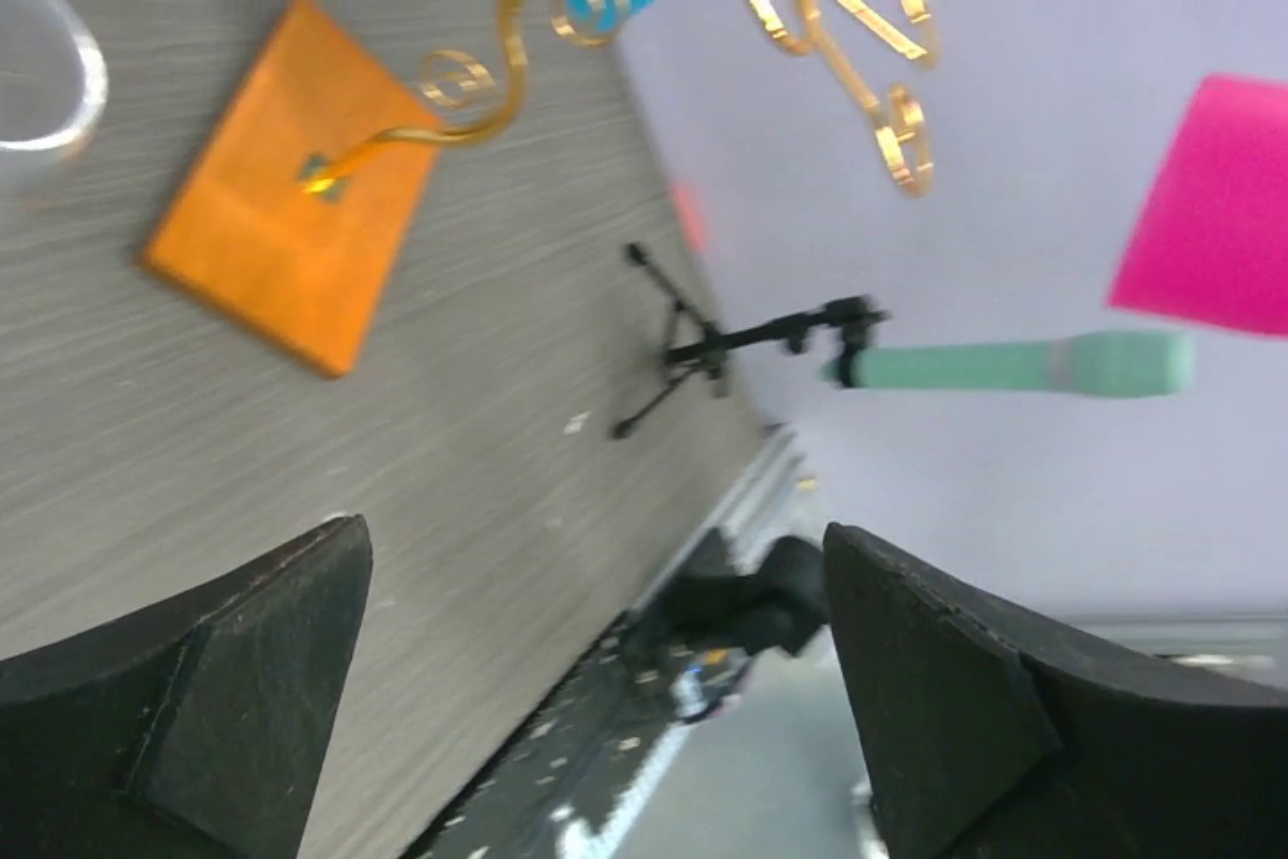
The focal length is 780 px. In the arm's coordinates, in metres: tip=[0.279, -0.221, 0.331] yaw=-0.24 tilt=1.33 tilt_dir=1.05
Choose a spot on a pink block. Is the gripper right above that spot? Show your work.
Pink block: at (1245, 249)
Spot straight below the gripper: (64, 621)
Offset right in the picture ≈ 0.185 m
Offset up in the picture ≈ 0.104 m
Picture right, in the arm's axes = (cos(yaw), sin(yaw)) = (cos(-0.24), sin(-0.24)) = (0.971, -0.238)
Picture up, in the arm's axes = (-sin(yaw), cos(yaw)) = (0.238, 0.971)
Move = offset right * picture right + offset up * picture up = 0.185 * (0.971, -0.238) + 0.104 * (0.238, 0.971) = (0.204, 0.057) m
New position = tip + move = (0.279, -0.221) + (0.204, 0.057) = (0.483, -0.164) m
Length of the move = sqrt(0.204^2 + 0.057^2) = 0.212 m
Lined up (within 0.02 m)? 0.212 >= 0.02, so no
